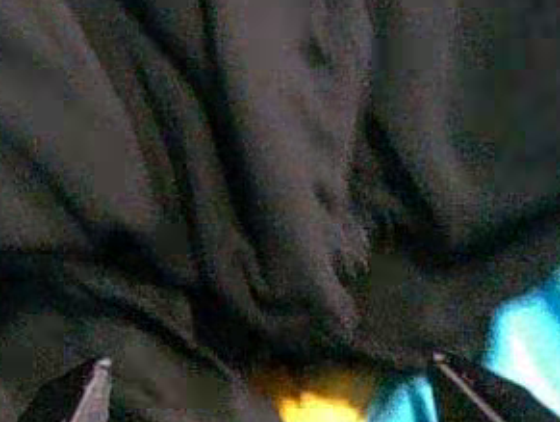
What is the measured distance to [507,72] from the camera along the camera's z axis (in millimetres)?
143

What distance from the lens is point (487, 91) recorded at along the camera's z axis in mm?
144

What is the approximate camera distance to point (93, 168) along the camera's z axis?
126mm

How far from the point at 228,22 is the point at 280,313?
0.050 meters

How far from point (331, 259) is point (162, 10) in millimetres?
51

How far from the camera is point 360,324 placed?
147 mm

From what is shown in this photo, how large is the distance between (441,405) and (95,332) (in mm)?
64

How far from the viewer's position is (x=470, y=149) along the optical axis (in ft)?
0.468

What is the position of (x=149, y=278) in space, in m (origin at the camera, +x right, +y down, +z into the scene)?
(-0.024, 0.012, 0.139)

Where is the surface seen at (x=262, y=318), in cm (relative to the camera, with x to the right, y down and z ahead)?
(-0.3, 1.9, 13.9)

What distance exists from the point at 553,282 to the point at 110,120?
81mm

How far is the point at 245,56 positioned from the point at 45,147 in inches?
1.40

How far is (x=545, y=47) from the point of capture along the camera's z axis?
0.460 ft

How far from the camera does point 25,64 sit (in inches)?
4.80

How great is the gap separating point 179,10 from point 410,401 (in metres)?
0.077

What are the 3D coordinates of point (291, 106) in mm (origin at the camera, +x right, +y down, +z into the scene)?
(2, -17, 133)

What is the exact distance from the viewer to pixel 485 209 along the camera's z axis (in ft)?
0.454

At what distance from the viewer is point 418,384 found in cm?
14.0
